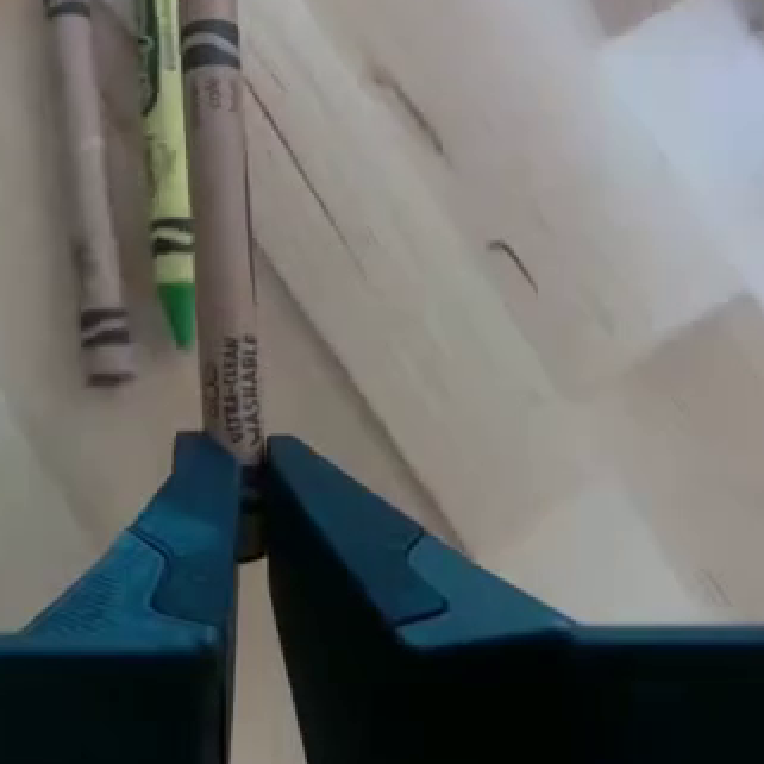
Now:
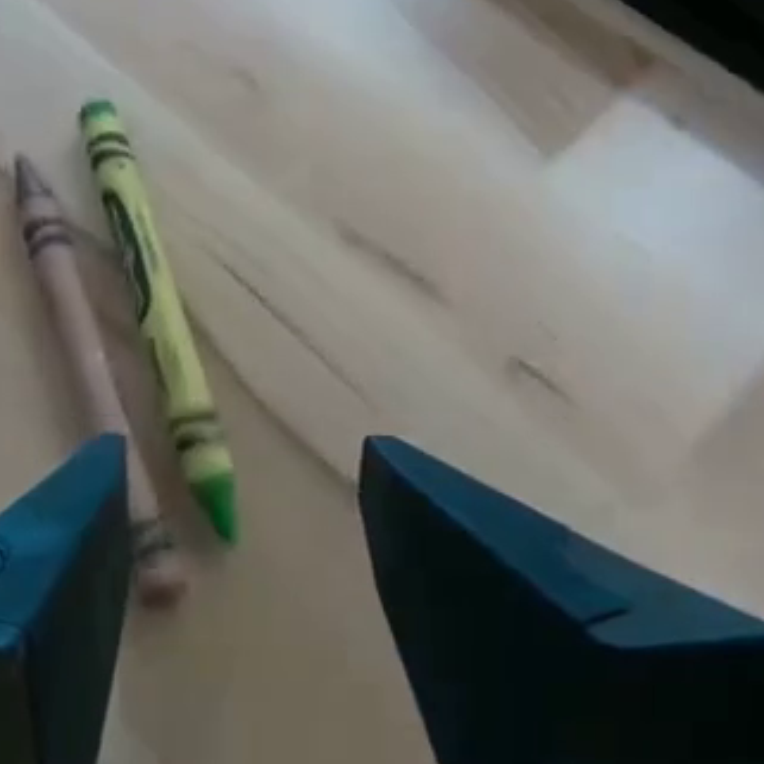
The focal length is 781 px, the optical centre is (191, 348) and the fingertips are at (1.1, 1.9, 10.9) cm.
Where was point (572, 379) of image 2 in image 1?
[546, 270]
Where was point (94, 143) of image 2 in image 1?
out of view
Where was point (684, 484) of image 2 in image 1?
[619, 397]
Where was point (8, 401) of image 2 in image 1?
out of view
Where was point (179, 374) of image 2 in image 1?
[169, 180]
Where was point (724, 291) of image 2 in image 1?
[726, 220]
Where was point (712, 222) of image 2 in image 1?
[745, 145]
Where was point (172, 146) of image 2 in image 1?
out of view
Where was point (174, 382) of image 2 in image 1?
[163, 186]
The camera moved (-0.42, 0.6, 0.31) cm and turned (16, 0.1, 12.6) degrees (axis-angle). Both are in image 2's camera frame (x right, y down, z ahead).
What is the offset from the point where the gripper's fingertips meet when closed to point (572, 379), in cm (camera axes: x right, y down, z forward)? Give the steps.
Match in image 1: (546, 270)
Lens distortion: small
Without the rotation = (546, 270) rotated by (-16, -0.1, -12.6) degrees = (542, 412)
Disparity in y = 412 - 379 = 33 px
Pixels from centre = 412 - 348 = 64 px
Depth = (focal length * move down - pixels from centre * move ahead) / disparity = (781 * 0.6 - 64 * 0.31) / 33 = (468.6 - 19.84) / 33 = 448.76 / 33 = 13.6 cm
Right of the camera = (x - centre x) * depth / focal length = (572 - 191) * 13.6 / 781 = 6.6 cm
Down from the camera = (y - centre y) * depth / focal length = (379 - 348) * 13.6 / 781 = 0.5 cm
Offset = (right, down, depth) - fingertips = (6.6, 0.5, 13.6) - (1.1, 1.9, 10.9) = (5.5, -1.4, 2.7) cm
Between the fingers? no
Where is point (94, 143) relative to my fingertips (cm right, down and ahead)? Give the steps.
Match in image 1: out of view, so can't triangulate
Depth: about 15.8 cm
Right of the camera = (x - centre x) * depth / focal length = (94 - 191) * 15.8 / 781 = -2.0 cm
Down from the camera = (y - centre y) * depth / focal length = (143 - 348) * 15.8 / 781 = -4.1 cm
Offset = (right, down, depth) - fingertips = (-2.0, -4.1, 15.8) - (1.1, 1.9, 10.9) = (-3.1, -6.0, 4.9) cm
Between the fingers? no
